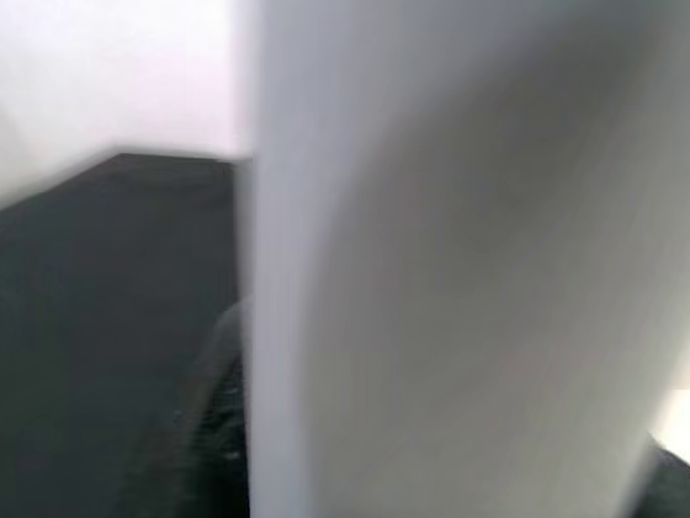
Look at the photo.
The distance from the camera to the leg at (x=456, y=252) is 5.2 centimeters.
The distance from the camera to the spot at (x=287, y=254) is 6.0 centimeters.
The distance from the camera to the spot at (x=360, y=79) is 5.1 centimeters.
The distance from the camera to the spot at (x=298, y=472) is 6.4 centimeters.
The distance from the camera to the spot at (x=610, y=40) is 4.5 centimeters.
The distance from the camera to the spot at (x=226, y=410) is 6.5 centimeters.
